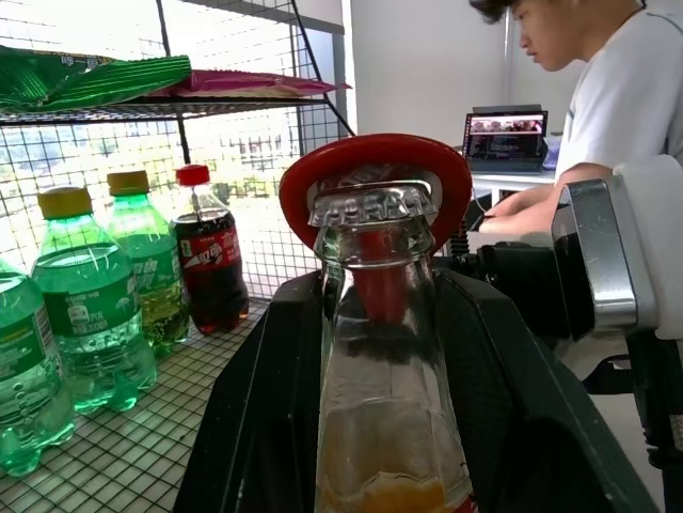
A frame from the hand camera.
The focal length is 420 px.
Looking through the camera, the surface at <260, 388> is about 2.4 in away.
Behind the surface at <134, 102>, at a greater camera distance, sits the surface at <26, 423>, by 1.3 in.
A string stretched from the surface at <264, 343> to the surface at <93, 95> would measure 6.8 in.
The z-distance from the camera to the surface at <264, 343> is 2.7 in.
